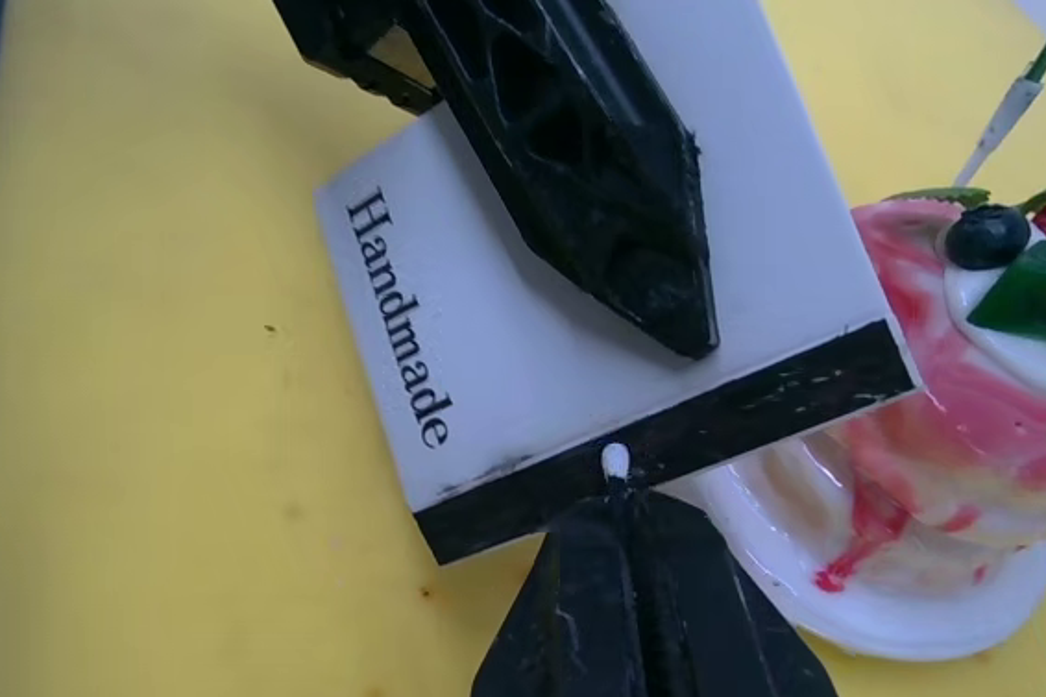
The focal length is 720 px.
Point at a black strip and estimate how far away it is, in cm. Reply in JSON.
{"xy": [825, 383], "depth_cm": 10.6}
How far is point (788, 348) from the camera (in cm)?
10.5
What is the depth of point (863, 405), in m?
0.106
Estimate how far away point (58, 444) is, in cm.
15.3
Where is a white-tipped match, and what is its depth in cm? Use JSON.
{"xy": [616, 457], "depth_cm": 11.1}
